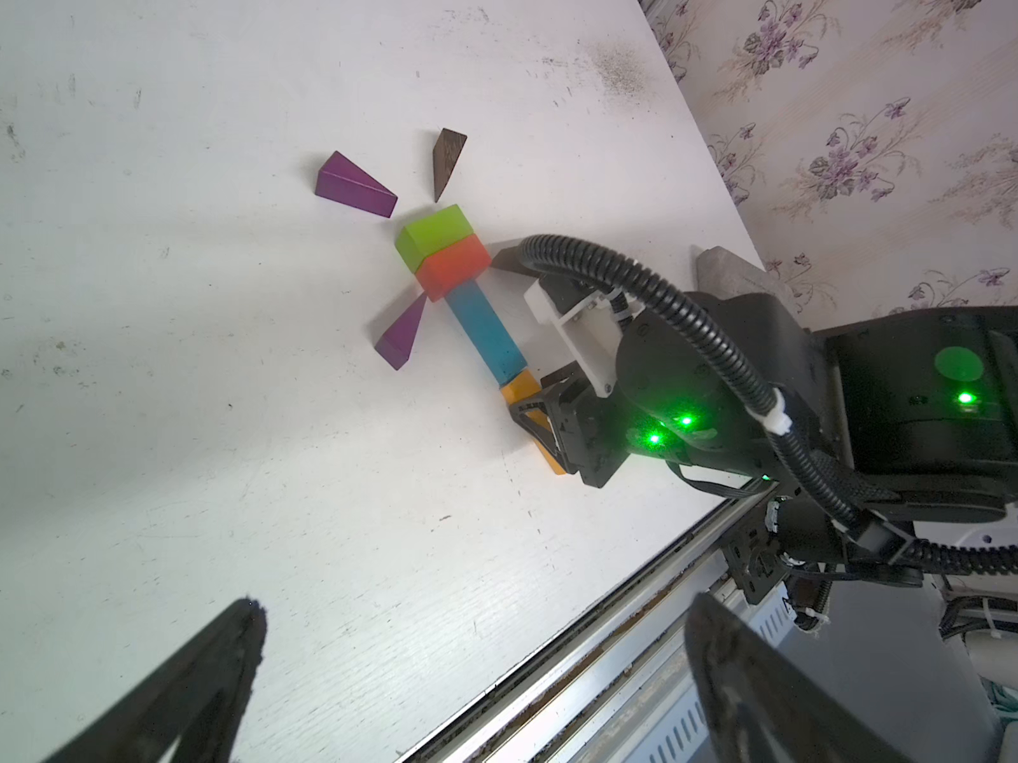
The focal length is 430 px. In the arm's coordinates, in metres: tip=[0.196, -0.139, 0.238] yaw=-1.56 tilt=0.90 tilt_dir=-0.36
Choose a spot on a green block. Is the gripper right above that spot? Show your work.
Green block: at (442, 229)
Spot straight below the gripper: (334, 567)
Error right in the picture ≈ 0.058 m
Error up in the picture ≈ 0.253 m
Picture right, in the arm's axes = (cos(yaw), sin(yaw)) = (cos(-1.56), sin(-1.56)) = (0.011, -1.000)
Picture up, in the arm's axes = (-sin(yaw), cos(yaw)) = (1.000, 0.011)
Move = error right * picture right + error up * picture up = 0.058 * (0.011, -1.000) + 0.253 * (1.000, 0.011) = (0.254, -0.055) m
Goal = tip + move = (0.196, -0.139) + (0.254, -0.055) = (0.450, -0.194) m
Distance to move = sqrt(0.254^2 + (-0.055)^2) = 0.260 m
Lined up (within 0.02 m)? 0.260 >= 0.02, so no
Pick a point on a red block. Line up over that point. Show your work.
Red block: at (455, 266)
Spot straight below the gripper: (334, 567)
Error right in the picture ≈ 0.070 m
Error up in the picture ≈ 0.222 m
Picture right, in the arm's axes = (cos(yaw), sin(yaw)) = (cos(-1.56), sin(-1.56)) = (0.011, -1.000)
Picture up, in the arm's axes = (-sin(yaw), cos(yaw)) = (1.000, 0.011)
Move = error right * picture right + error up * picture up = 0.070 * (0.011, -1.000) + 0.222 * (1.000, 0.011) = (0.223, -0.068) m
Goal = tip + move = (0.196, -0.139) + (0.223, -0.068) = (0.419, -0.207) m
Distance to move = sqrt(0.223^2 + (-0.068)^2) = 0.233 m
Lined up before the move (within 0.02 m)? 0.233 >= 0.02, so no
